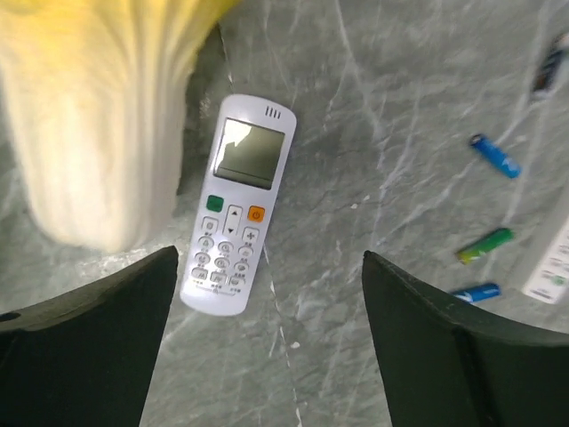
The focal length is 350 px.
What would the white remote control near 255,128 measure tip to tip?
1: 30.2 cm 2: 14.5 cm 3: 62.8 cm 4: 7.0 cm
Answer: 2
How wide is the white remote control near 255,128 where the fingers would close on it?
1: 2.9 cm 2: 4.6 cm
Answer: 2
